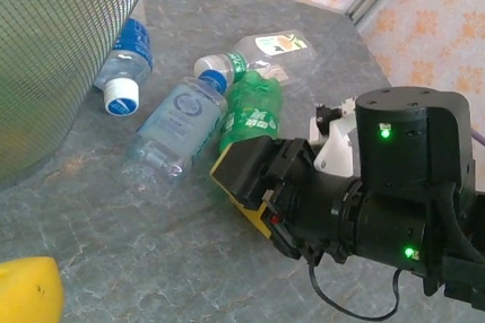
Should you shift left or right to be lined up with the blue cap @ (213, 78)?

Left

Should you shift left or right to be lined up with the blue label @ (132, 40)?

Left

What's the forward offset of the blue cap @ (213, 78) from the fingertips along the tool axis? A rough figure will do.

0.37 meters

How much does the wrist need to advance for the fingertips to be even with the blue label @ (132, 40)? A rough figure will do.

0.33 meters

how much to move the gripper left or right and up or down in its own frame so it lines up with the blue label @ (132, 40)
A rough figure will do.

0.13 meters to the left and 0.05 meters down

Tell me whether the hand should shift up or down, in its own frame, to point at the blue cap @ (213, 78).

Down

